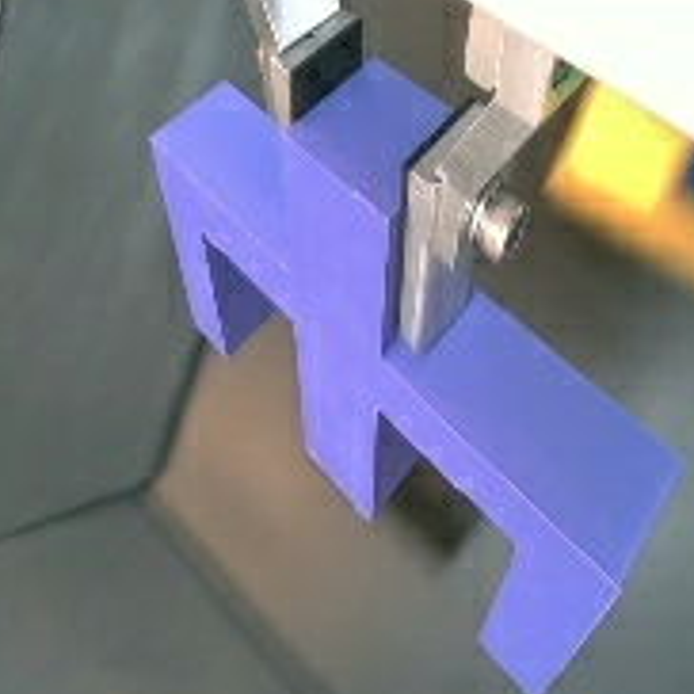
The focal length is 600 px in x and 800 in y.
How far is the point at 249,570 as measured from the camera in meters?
0.512

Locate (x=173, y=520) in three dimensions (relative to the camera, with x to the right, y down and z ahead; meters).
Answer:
(-0.162, 0.122, 0.550)

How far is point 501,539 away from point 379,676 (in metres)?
0.130

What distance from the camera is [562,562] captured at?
0.125 m

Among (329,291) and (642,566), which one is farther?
(642,566)

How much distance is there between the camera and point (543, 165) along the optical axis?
1.339 feet

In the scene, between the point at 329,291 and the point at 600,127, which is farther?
the point at 600,127

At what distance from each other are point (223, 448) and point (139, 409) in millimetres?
82

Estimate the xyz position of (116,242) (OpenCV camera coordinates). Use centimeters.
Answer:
(-19.1, -6.5, 49.4)

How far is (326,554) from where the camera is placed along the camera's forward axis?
1.571ft

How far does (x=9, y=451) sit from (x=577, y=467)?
0.521 meters

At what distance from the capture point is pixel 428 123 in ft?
0.425

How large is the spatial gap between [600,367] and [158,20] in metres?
0.375

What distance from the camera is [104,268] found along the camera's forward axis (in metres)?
0.497

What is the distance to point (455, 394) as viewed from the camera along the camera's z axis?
0.448ft

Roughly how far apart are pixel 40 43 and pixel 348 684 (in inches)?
17.26

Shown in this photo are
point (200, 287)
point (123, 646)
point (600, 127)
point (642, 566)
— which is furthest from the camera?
point (123, 646)

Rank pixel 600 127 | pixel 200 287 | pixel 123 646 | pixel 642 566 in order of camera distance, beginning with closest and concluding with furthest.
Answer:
pixel 200 287, pixel 600 127, pixel 642 566, pixel 123 646

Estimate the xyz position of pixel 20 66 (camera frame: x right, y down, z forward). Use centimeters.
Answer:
(-24.2, -15.6, 44.4)

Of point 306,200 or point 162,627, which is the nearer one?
point 306,200

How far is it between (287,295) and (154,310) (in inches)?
15.09

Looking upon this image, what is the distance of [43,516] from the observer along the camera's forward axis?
1.763ft

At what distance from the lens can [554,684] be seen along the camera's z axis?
0.400 meters
